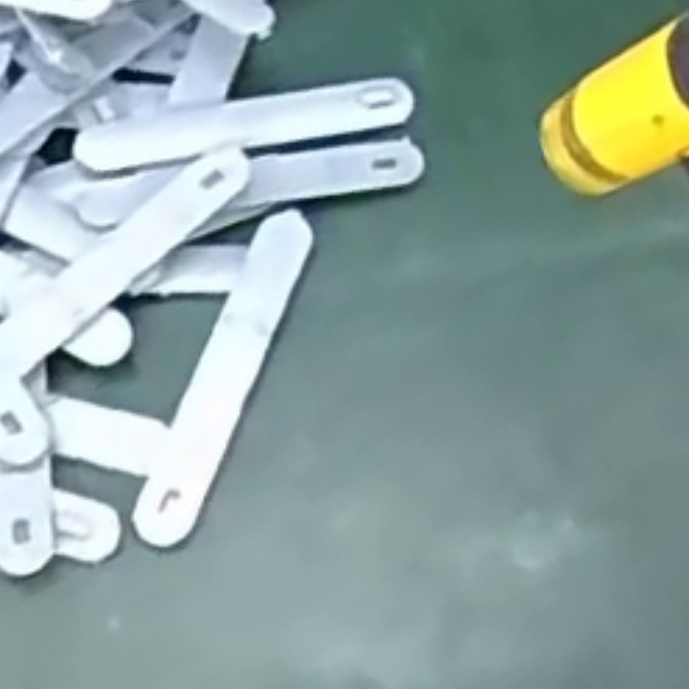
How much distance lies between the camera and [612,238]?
43.7 centimetres

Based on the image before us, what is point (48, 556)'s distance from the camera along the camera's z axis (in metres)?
0.39

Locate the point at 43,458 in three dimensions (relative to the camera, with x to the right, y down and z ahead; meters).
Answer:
(-0.076, 0.029, 0.402)

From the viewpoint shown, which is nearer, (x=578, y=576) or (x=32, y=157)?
(x=578, y=576)

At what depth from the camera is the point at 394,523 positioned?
1.325ft

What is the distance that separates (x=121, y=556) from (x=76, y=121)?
4.87 inches

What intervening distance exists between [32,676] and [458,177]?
0.579 feet

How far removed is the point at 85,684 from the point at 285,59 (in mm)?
185

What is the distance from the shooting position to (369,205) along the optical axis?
44.2 cm

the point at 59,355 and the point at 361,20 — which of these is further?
the point at 361,20

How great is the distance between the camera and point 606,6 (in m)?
0.47

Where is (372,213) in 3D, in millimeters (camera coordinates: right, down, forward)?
(8, -37, 442)

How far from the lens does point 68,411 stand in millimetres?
417

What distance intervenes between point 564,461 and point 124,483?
11.4cm

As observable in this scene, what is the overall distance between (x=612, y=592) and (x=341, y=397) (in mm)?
86

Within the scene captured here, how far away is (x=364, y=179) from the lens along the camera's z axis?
440 millimetres

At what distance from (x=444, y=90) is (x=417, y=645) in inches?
6.38

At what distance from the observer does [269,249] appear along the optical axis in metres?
0.43

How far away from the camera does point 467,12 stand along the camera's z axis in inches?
18.52

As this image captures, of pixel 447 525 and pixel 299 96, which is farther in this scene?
pixel 299 96

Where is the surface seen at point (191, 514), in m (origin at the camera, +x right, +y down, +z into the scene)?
(-0.039, 0.043, 0.403)
